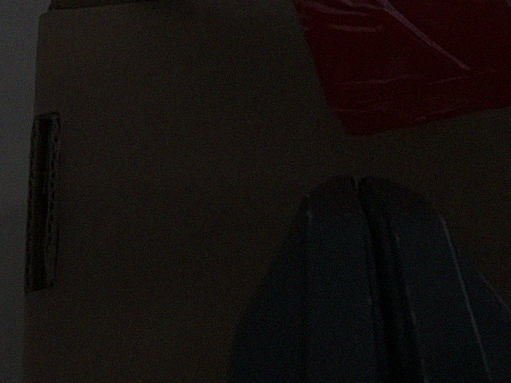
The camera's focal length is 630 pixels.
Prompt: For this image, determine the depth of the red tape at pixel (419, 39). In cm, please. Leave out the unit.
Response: 13.1

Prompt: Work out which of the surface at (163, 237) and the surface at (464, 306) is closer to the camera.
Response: surface at (464, 306)

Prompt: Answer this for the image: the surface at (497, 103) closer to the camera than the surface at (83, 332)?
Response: No

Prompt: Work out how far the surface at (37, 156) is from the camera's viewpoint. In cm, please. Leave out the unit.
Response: 11.7

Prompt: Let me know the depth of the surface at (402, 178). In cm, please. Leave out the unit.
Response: 11.1

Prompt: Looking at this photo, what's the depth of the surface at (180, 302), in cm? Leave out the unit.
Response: 9.9

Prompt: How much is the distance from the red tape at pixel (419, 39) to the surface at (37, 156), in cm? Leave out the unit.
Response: 8.0

